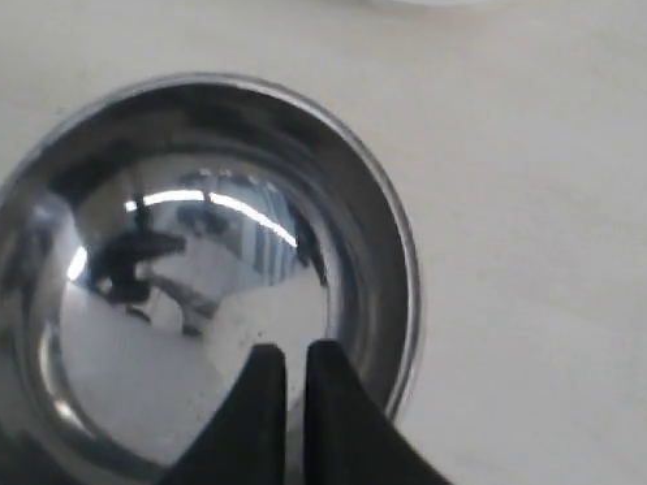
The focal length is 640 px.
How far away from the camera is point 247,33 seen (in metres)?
0.275

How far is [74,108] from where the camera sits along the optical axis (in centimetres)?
27.7

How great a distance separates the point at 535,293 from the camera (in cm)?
23.9

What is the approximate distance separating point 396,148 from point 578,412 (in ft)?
0.380

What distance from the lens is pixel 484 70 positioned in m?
0.259

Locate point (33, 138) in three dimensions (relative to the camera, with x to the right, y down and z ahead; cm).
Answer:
(-12.7, -4.6, 27.6)

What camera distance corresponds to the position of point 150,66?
27.7cm

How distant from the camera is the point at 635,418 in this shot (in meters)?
0.227

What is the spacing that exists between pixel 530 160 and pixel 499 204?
2.1 centimetres

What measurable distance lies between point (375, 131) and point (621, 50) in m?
0.099

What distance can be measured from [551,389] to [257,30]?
0.185m

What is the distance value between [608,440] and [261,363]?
168 millimetres

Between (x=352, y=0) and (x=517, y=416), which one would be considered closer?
(x=517, y=416)

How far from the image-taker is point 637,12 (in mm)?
256

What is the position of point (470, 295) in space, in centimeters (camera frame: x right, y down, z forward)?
(5.4, 2.0, 24.1)

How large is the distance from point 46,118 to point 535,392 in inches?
8.98

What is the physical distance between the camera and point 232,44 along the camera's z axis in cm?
27.5

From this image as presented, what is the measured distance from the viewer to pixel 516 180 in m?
0.248

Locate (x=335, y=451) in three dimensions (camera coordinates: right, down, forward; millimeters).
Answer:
(1, 26, 81)

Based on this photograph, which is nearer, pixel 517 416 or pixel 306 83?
pixel 517 416
